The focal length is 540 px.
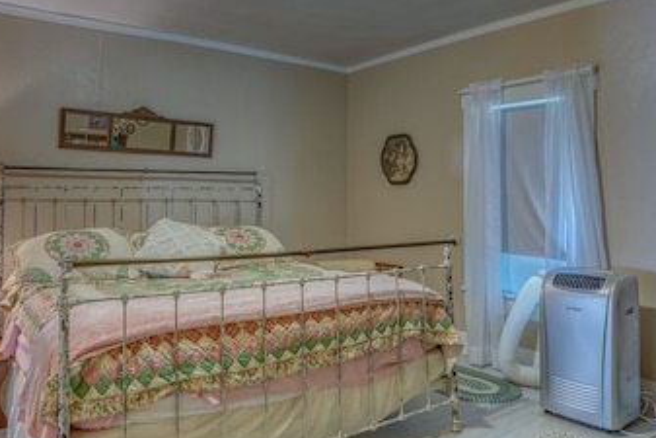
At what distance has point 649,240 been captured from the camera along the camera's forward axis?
3456mm

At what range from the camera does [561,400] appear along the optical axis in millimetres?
3277

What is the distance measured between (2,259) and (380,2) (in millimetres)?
3214

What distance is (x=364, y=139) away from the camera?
17.9ft

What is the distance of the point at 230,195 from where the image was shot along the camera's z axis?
4.85 metres

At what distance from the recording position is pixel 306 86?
535 centimetres

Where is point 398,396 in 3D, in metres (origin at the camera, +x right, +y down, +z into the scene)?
(0.37, 0.95, 2.87)

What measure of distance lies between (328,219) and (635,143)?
286cm

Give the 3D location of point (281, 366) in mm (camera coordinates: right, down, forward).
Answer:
(-211, 662, 2393)

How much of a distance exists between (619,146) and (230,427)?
299 cm

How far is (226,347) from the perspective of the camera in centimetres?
224

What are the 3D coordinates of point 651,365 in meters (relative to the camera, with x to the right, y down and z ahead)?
(2.04, 0.93, 3.46)

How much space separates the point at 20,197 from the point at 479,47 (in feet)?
12.1

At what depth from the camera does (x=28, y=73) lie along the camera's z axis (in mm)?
3862

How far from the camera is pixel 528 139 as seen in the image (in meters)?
4.11

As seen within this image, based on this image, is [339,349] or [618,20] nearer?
[339,349]

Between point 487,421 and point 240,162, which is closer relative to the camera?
point 487,421

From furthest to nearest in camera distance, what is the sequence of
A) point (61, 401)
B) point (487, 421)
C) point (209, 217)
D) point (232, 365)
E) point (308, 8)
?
point (209, 217) → point (308, 8) → point (487, 421) → point (232, 365) → point (61, 401)

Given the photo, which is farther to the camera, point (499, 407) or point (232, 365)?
point (499, 407)

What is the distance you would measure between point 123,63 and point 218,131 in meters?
0.95

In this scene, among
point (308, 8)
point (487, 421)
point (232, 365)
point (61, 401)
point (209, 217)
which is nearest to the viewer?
point (61, 401)

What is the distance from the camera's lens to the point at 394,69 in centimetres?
515

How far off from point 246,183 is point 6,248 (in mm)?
2004
